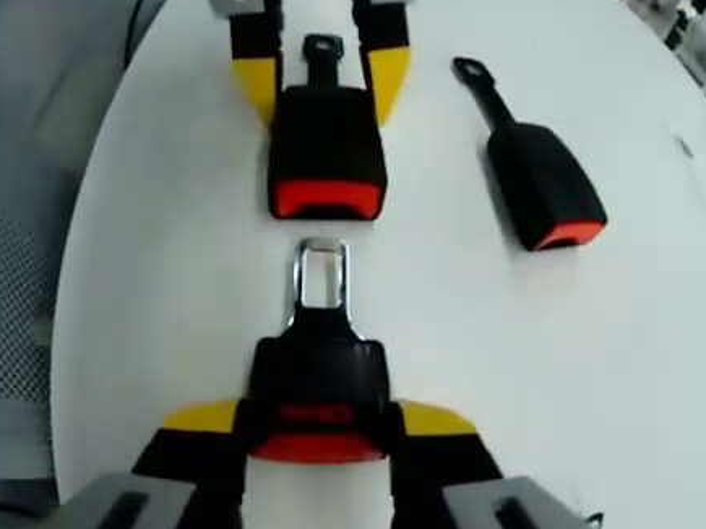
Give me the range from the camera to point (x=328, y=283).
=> Around 147 mm.
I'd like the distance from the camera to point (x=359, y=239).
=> Around 156 mm.
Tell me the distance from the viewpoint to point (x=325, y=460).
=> Around 103 mm.
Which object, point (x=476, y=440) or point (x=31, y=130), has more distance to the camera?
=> Point (x=31, y=130).
